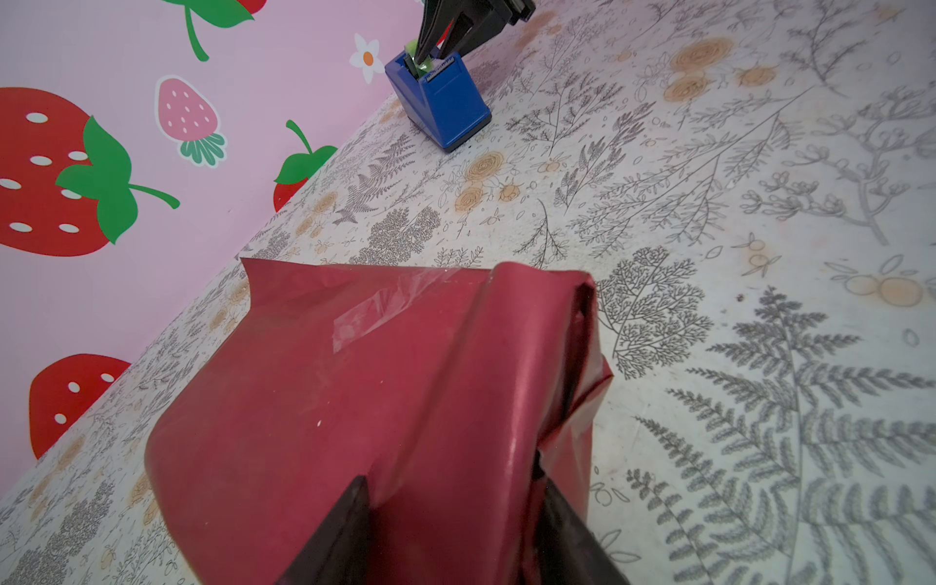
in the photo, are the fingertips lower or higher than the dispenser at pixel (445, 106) lower
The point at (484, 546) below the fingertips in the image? yes
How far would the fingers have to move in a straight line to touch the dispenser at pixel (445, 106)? 335 millimeters
